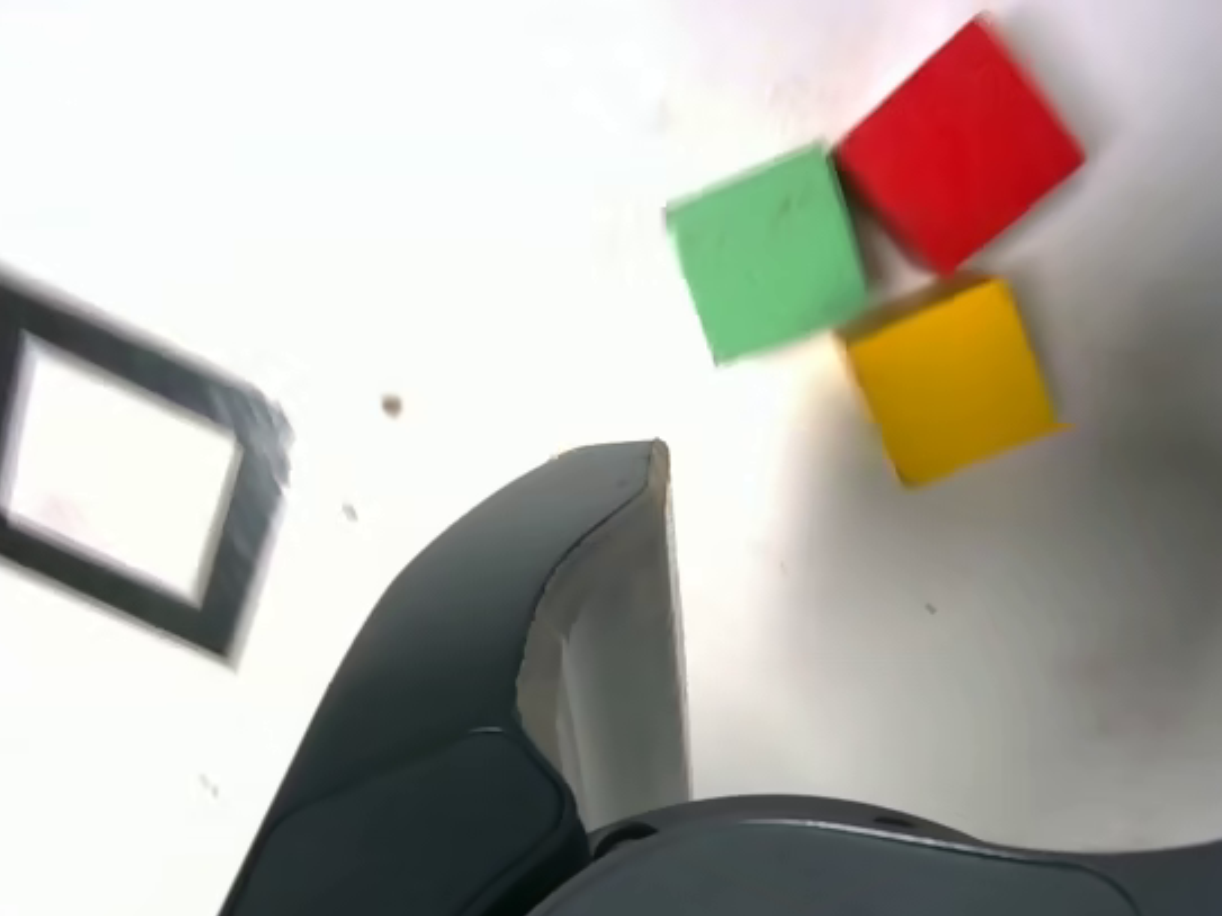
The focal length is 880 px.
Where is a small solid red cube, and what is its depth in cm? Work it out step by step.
Location: (964, 147)
Edges: (902, 84), (1015, 219)
Size in pixels = √((1015 - 902)² + (219 - 84)²) = 176 px
Real size ≈ 3.9 cm
Distance from the camera = focal length × real size / size in pixels = 880 × 3.9 / 176 = 19.5 cm
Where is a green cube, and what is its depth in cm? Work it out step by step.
Location: (764, 239)
Edges: (742, 174), (797, 338)
Size in pixels = √((797 - 742)² + (338 - 174)²) = 173 px
Real size ≈ 4.0 cm
Distance from the camera = focal length × real size / size in pixels = 880 × 4.0 / 173 = 20.3 cm
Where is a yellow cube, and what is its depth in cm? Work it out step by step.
Location: (948, 374)
Edges: (869, 410), (1029, 344)
Size in pixels = √((1029 - 869)² + (410 - 344)²) = 173 px
Real size ≈ 4.0 cm
Distance from the camera = focal length × real size / size in pixels = 880 × 4.0 / 173 = 20.3 cm
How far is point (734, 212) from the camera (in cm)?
20.3
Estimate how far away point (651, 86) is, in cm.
23.2
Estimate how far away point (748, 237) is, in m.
0.204
